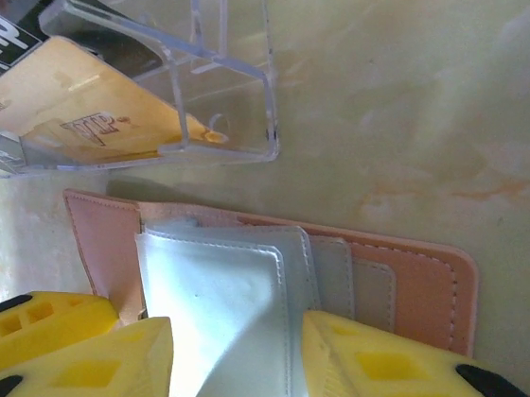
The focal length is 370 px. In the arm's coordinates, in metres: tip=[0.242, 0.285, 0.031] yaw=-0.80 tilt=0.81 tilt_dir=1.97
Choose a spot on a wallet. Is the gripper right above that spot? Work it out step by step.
Wallet: pixel (407, 281)
Spot straight below the gripper: (260, 317)
Offset right in the image ≈ 0.033 m
Offset up in the image ≈ 0.017 m
Image right, in the arm's axes = (cos(yaw), sin(yaw)) = (cos(-0.80), sin(-0.80)) = (0.697, -0.717)
Image up, in the arm's axes = (-sin(yaw), cos(yaw)) = (0.717, 0.697)
Move = offset right × image right + offset up × image up = 0.033 × (0.697, -0.717) + 0.017 × (0.717, 0.697) = (0.035, -0.012) m
Goal = tip + move = (0.242, 0.285) + (0.035, -0.012) = (0.277, 0.273) m
Distance to move = √(0.035² + (-0.012)²) = 0.037 m
Lined up (within 0.02 m)? 0.037 ≥ 0.02, so no
